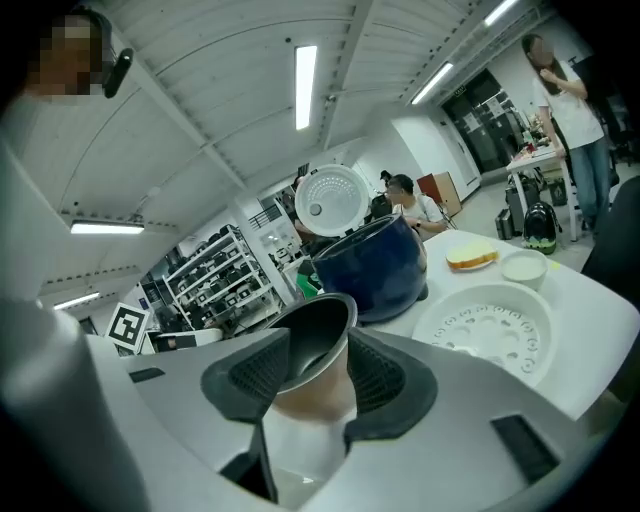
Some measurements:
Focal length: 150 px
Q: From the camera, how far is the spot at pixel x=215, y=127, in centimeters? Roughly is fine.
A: 138 centimeters
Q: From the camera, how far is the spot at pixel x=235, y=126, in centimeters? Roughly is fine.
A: 153 centimeters
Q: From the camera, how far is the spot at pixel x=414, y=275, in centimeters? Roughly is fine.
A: 29 centimeters
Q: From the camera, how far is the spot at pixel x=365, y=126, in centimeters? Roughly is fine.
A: 296 centimeters
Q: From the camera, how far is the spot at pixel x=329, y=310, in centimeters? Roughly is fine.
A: 30 centimeters
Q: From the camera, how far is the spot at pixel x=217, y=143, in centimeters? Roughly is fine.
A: 166 centimeters
